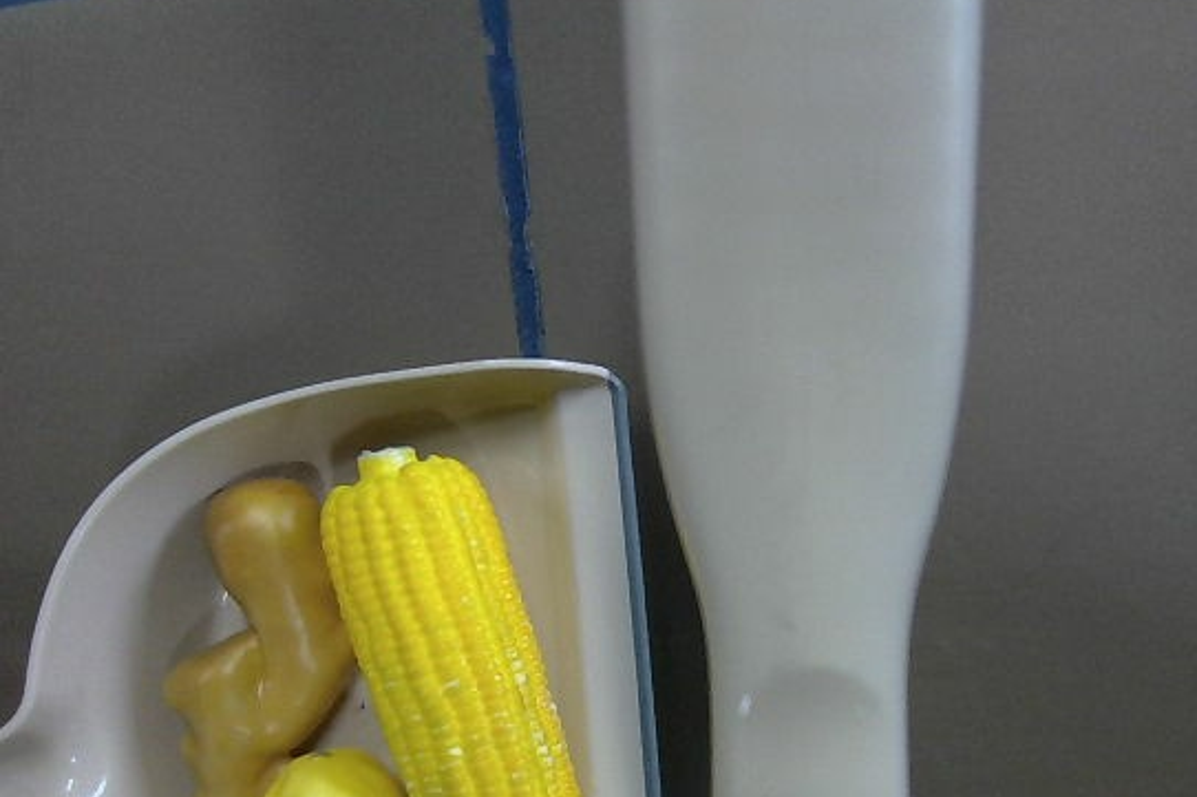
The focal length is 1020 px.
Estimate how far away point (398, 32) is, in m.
0.33
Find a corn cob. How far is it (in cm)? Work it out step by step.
Location: (414, 546)
Endpoints: (400, 773), (560, 722)
Size in the image = sqrt((560 - 400)**2 + (773 - 722)**2) = 168 px
Physical size ~ 4.7 cm
Distance = focal length * physical size / size in the image = 1020 * 4.7 / 168 = 28.5 cm
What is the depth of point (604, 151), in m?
0.33
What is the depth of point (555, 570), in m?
0.32
